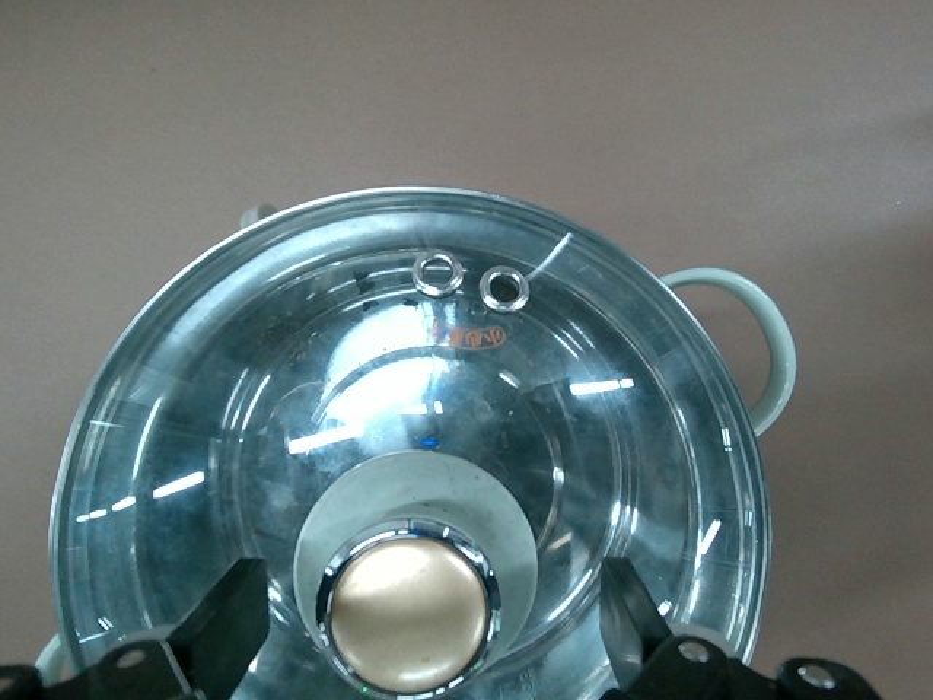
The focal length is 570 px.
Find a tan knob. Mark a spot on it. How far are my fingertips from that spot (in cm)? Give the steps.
Where the fingertips would meet: at (435, 570), depth ≈ 16.4 cm
Tan knob: at (410, 605), depth ≈ 14.2 cm
Forward = object depth − fingertip depth = 14.2 − 16.4 = -2.2 cm
Right of the fingertips ≈ -0.5 cm
Down from the fingertips ≈ 0.1 cm
Distance = √(forward² + right² + down²) = √((-2.2)² + (-0.5)² + 0.1²) = 2.3 cm
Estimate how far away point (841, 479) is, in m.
0.339
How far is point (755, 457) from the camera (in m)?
0.205
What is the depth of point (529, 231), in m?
0.199
